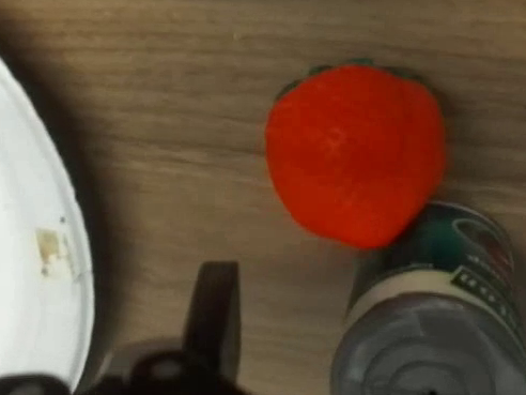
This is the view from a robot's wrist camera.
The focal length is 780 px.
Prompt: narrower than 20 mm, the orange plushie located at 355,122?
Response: no

